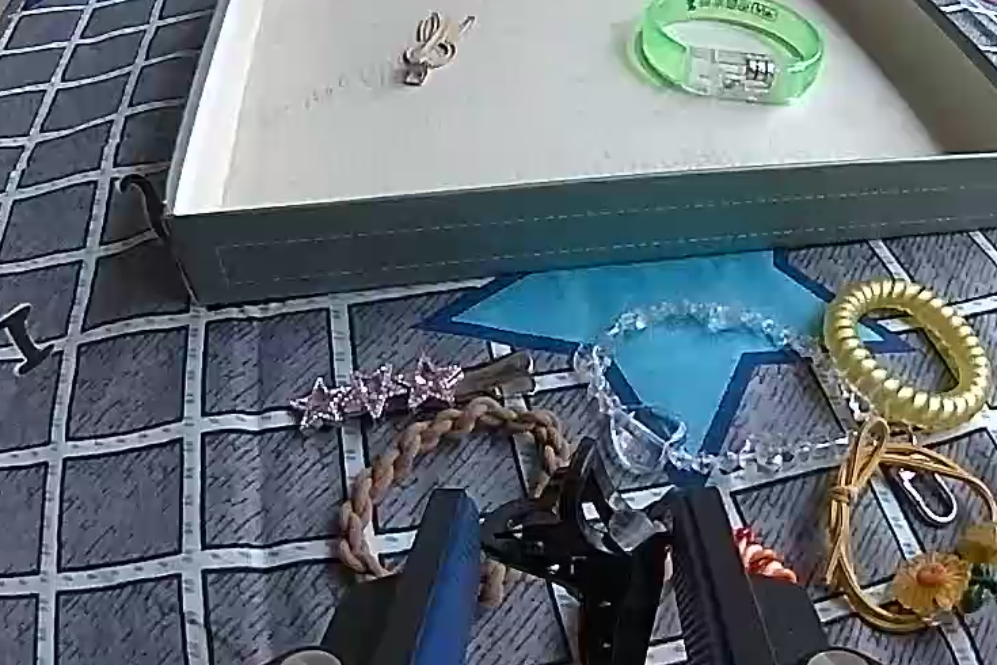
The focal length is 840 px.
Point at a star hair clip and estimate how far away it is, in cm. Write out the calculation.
Pixel: (434, 383)
Edges: (294, 407), (530, 363)
Size in pixels = sqrt((530 - 294)^2 + (407 - 363)^2) = 240 px
True size ≈ 6.3 cm
Distance from the camera = focal length * true size / size in pixels = 840 * 6.3 / 240 = 22.1 cm
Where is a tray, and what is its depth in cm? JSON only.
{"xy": [540, 149], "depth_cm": 28.3}
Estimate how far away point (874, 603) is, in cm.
17.9
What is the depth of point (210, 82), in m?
0.264
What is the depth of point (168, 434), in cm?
20.1
